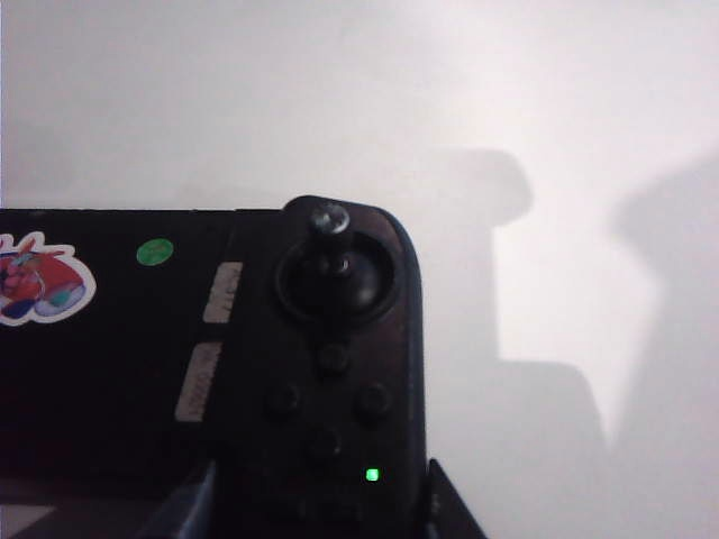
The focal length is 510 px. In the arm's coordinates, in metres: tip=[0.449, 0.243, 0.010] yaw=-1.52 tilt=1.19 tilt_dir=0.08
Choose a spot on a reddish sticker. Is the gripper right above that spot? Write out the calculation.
Reddish sticker: at (46, 285)
Spot straight below the gripper: (318, 466)
Gap right in the picture ≈ -0.080 m
Gap up in the picture ≈ 0.049 m
Picture right, in the arm's axes = (cos(yaw), sin(yaw)) = (cos(-1.52), sin(-1.52)) = (0.051, -0.999)
Picture up, in the arm's axes = (-sin(yaw), cos(yaw)) = (0.999, 0.051)
Move = gap right * picture right + gap up * picture up = -0.080 * (0.051, -0.999) + 0.049 * (0.999, 0.051) = (0.045, 0.082) m
Goal = tip + move = (0.449, 0.243) + (0.045, 0.082) = (0.494, 0.325) m
Distance to move = sqrt(0.045^2 + 0.082^2) = 0.094 m
Lined up (within 0.02 m)? 0.094 >= 0.02, so no
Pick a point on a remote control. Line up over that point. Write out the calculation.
Remote control: at (245, 339)
Spot straight below the gripper: (318, 466)
Gap right in the picture ≈ -0.019 m
Gap up in the picture ≈ 0.027 m
Picture right, in the arm's axes = (cos(yaw), sin(yaw)) = (cos(-1.52), sin(-1.52)) = (0.051, -0.999)
Picture up, in the arm's axes = (-sin(yaw), cos(yaw)) = (0.999, 0.051)
Move = gap right * picture right + gap up * picture up = -0.019 * (0.051, -0.999) + 0.027 * (0.999, 0.051) = (0.026, 0.020) m
Goal = tip + move = (0.449, 0.243) + (0.026, 0.020) = (0.475, 0.263) m
Distance to move = sqrt(0.026^2 + 0.020^2) = 0.033 m
Lined up before moving (within 0.02 m)? 0.033 >= 0.02, so no
